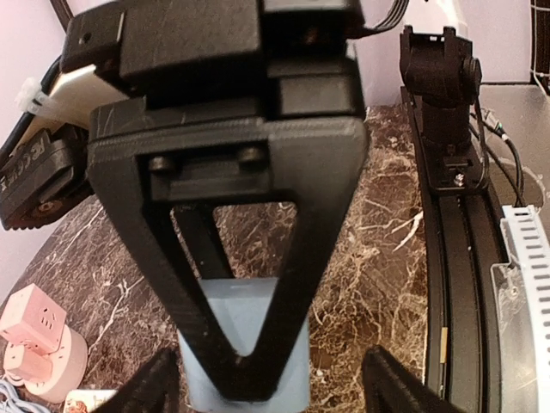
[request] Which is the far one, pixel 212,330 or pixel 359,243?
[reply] pixel 359,243
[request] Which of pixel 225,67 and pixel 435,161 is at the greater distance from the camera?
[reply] pixel 435,161
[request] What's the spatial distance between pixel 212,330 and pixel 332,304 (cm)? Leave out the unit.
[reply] 18.8
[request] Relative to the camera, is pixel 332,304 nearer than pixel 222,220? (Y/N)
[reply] Y.
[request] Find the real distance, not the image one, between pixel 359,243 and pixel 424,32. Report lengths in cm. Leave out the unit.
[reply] 22.5
